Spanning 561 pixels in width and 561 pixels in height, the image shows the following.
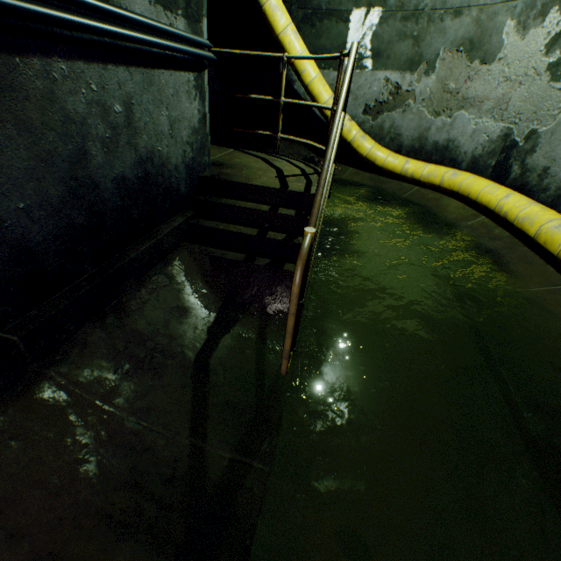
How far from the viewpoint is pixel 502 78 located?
180 inches

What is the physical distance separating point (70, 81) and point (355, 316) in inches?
109

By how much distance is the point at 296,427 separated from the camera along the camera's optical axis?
74.5 inches

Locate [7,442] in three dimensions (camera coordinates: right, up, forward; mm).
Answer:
(-1250, -740, 1284)

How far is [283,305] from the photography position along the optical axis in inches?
97.4

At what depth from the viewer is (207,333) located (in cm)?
224

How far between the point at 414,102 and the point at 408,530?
272 inches

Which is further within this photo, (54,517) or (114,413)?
(114,413)

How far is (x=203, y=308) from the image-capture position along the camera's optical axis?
94.5 inches

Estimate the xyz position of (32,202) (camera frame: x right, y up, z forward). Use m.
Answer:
(-1.29, 0.41, 1.46)

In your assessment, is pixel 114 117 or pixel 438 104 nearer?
pixel 114 117

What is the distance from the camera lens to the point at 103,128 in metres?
1.78

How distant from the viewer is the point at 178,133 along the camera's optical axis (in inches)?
101

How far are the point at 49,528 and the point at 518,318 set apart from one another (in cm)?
384

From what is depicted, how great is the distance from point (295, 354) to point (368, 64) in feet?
21.7

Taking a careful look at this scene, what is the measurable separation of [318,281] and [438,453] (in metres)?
1.98

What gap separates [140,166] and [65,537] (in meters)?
2.21

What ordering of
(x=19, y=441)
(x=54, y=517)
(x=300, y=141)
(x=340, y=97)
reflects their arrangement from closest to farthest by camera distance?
(x=54, y=517), (x=19, y=441), (x=340, y=97), (x=300, y=141)

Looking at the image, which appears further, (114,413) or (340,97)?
(340,97)

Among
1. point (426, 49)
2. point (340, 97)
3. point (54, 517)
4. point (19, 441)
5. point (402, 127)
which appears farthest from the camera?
point (402, 127)

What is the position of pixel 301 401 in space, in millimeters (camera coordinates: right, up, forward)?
(157, -888, 2051)

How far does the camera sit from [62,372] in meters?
1.56

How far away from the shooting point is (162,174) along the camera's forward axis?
247 centimetres
